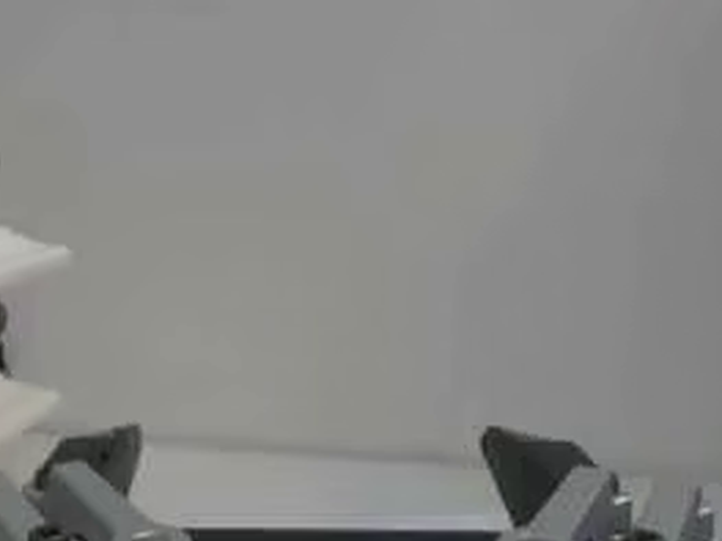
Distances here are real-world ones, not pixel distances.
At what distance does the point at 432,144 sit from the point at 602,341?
17.6cm

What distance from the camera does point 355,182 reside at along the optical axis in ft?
1.96

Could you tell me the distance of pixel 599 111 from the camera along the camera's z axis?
58.6 cm

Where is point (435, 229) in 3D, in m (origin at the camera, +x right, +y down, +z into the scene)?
(0.047, -0.028, 0.608)

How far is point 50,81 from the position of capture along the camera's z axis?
1.957 feet

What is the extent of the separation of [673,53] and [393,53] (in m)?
0.18

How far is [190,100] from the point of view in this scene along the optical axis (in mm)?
593

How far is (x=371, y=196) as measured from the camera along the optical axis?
601mm

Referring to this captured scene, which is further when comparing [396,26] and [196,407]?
[196,407]

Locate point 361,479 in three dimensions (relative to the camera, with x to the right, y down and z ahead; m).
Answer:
(-0.002, 0.144, 0.634)

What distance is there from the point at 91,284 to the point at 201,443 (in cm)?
14.1

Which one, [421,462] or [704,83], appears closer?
[704,83]

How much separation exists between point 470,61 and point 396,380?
0.22m

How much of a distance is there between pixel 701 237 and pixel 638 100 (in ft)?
0.33

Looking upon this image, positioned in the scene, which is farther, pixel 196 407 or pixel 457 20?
pixel 196 407

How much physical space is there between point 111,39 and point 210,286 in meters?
0.18

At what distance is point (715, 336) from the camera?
2.040 feet

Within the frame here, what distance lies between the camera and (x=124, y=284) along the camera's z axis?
62.6 centimetres

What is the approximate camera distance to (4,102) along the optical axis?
60.2 centimetres

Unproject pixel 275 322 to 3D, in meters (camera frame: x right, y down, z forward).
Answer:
(-0.061, 0.036, 0.628)

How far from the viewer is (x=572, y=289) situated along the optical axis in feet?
2.03
